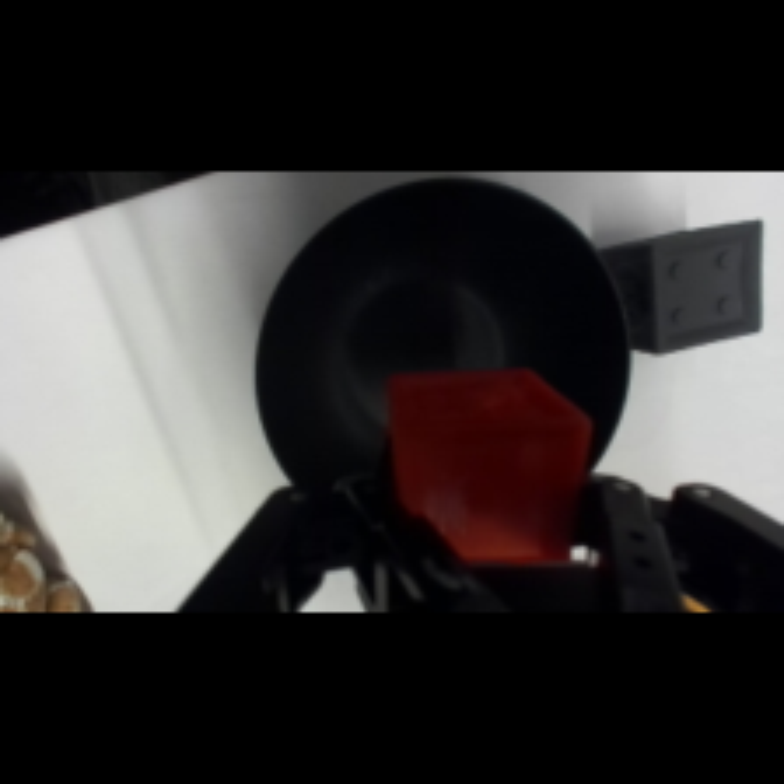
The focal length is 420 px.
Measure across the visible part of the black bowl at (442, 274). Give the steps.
Actual size ≈ 16.9 cm
Opposite edges: (261, 344), (620, 312)
Size in the image = sqrt((620 - 261)^2 + (344 - 312)^2) = 360 px
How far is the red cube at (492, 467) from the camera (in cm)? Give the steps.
Actual size ≈ 5.3 cm
Opposite edges: (397, 467), (586, 467)
Size in the image = 586 - 397 = 189 px
Depth = focal length * actual size / size in the image = 420 * 5.3 / 189 = 11.8 cm
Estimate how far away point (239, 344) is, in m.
0.250
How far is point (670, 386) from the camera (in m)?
0.278
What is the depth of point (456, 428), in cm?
11.2
